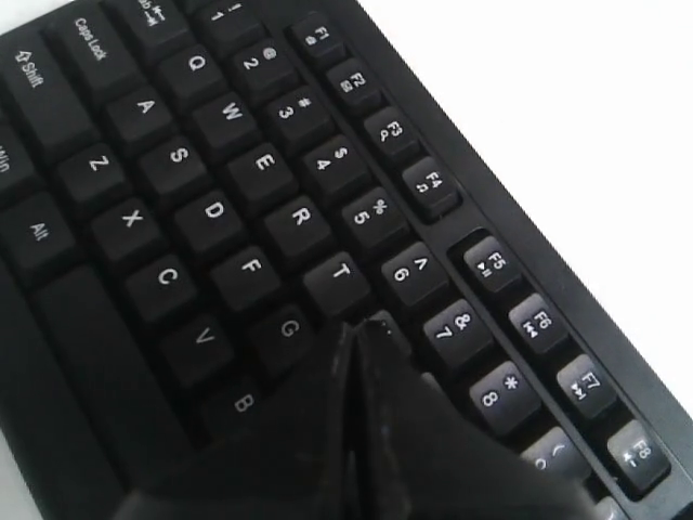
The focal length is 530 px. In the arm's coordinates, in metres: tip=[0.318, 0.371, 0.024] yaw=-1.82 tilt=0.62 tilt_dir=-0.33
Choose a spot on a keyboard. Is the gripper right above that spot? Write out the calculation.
Keyboard: at (234, 176)
Going straight down, the gripper lands at: (346, 387)
Offset right in the picture ≈ -0.032 m
Offset up in the picture ≈ 0.056 m
Picture right, in the arm's axes = (cos(yaw), sin(yaw)) = (cos(-1.82), sin(-1.82)) = (-0.247, -0.969)
Picture up, in the arm's axes = (-sin(yaw), cos(yaw)) = (0.969, -0.247)
Move = offset right · picture right + offset up · picture up = -0.032 · (-0.247, -0.969) + 0.056 · (0.969, -0.247) = (0.062, 0.017) m
Goal = tip + move = (0.318, 0.371) + (0.062, 0.017) = (0.380, 0.388) m
Length of the move = √(0.062² + 0.017²) = 0.064 m
Lined up (within 0.02 m)? 0.064 ≥ 0.02, so no
